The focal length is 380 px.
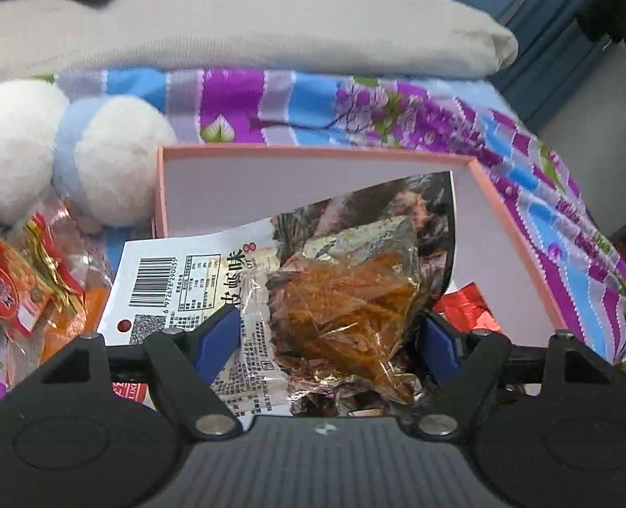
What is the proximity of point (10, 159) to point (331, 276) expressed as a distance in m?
0.280

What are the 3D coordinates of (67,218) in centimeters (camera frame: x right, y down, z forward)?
(-20.3, -2.5, 26.5)

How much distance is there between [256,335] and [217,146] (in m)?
0.177

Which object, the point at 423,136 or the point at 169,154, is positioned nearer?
the point at 169,154

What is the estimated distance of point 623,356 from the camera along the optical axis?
2.058 feet

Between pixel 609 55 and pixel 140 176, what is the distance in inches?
97.11

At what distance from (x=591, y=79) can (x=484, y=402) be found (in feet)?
8.230

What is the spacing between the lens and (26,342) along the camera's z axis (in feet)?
0.721

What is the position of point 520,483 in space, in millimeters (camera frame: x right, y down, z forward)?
(30, 35, 43)

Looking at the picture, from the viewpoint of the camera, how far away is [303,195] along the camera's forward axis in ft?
1.175

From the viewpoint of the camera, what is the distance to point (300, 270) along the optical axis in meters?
0.151

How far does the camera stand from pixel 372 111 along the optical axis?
502 millimetres

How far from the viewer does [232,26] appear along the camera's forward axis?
17.48 inches

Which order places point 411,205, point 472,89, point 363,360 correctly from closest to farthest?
point 363,360 → point 411,205 → point 472,89

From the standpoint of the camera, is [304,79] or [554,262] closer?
[304,79]

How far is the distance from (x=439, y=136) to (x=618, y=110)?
1953mm

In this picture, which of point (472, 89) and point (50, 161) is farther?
point (472, 89)

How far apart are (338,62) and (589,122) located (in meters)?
2.106

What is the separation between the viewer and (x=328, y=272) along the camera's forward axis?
0.148 meters

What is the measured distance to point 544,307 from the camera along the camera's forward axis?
33.3 centimetres

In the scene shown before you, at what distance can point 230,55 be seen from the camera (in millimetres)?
429

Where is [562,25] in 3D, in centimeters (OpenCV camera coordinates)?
(147.2, -132.2, 156.6)

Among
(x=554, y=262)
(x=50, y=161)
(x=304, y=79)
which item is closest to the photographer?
(x=50, y=161)
